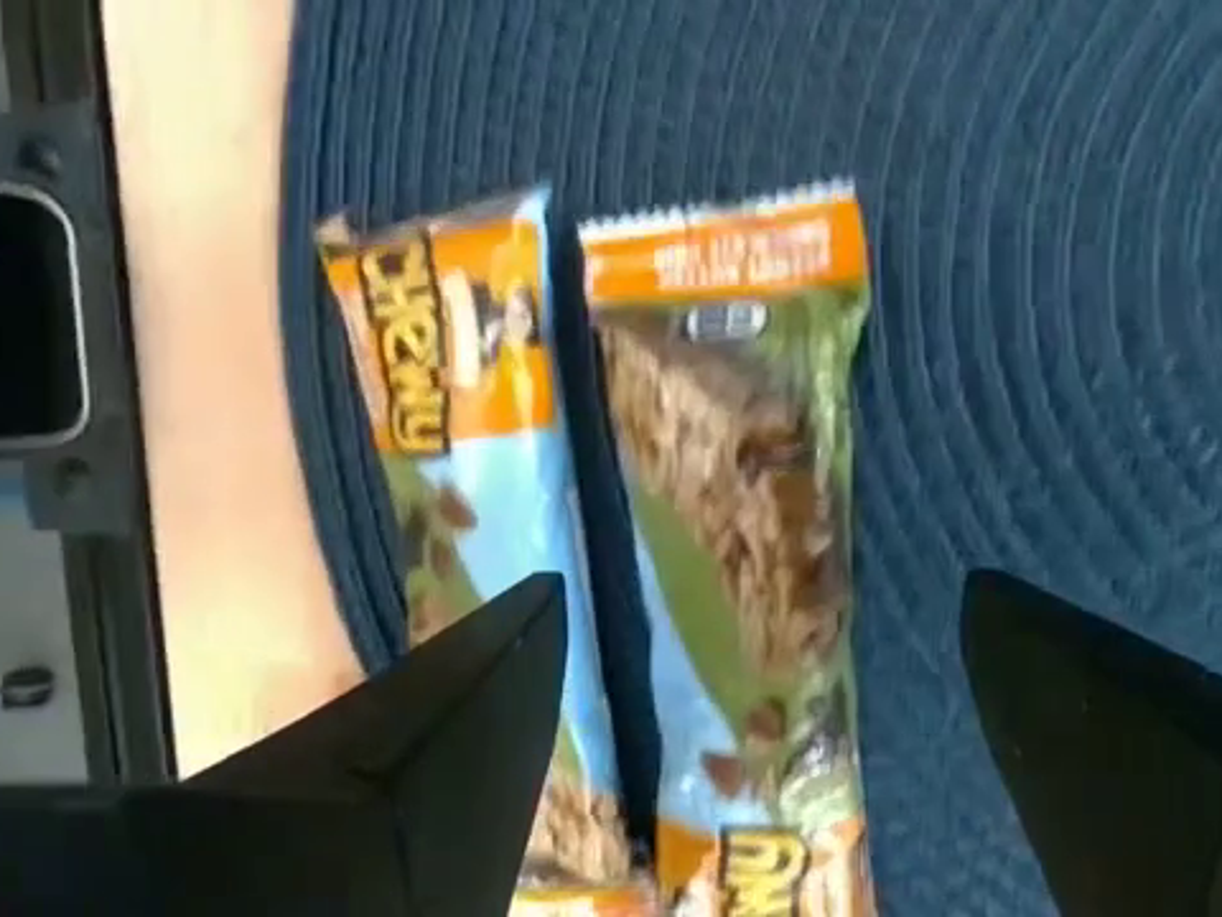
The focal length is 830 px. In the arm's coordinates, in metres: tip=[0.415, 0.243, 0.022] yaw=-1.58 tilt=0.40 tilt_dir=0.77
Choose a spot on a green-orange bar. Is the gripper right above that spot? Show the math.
Green-orange bar: at (739, 485)
Where the gripper would land: (781, 583)
Offset right in the picture ≈ -0.006 m
Offset up in the picture ≈ 0.014 m
Picture right, in the arm's axes = (cos(yaw), sin(yaw)) = (cos(-1.58), sin(-1.58)) = (-0.009, -1.000)
Picture up, in the arm's axes = (-sin(yaw), cos(yaw)) = (1.000, -0.009)
Move = offset right × picture right + offset up × picture up = -0.006 × (-0.009, -1.000) + 0.014 × (1.000, -0.009) = (0.014, 0.006) m
New position = tip + move = (0.415, 0.243) + (0.014, 0.006) = (0.429, 0.249) m
Distance to move = √(0.014² + 0.006²) = 0.015 m
Lined up (within 0.02 m)? 0.015 < 0.02, so yes
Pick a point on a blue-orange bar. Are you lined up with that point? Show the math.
Blue-orange bar: at (449, 436)
Where the gripper would land: (781, 583)
Offset right in the picture ≈ -0.051 m
Offset up in the picture ≈ 0.021 m
Picture right, in the arm's axes = (cos(yaw), sin(yaw)) = (cos(-1.58), sin(-1.58)) = (-0.009, -1.000)
Picture up, in the arm's axes = (-sin(yaw), cos(yaw)) = (1.000, -0.009)
Move = offset right × picture right + offset up × picture up = -0.051 × (-0.009, -1.000) + 0.021 × (1.000, -0.009) = (0.021, 0.051) m
New position = tip + move = (0.415, 0.243) + (0.021, 0.051) = (0.436, 0.294) m
Distance to move = √(0.021² + 0.051²) = 0.055 m
Lined up (within 0.02 m)? 0.055 ≥ 0.02, so no
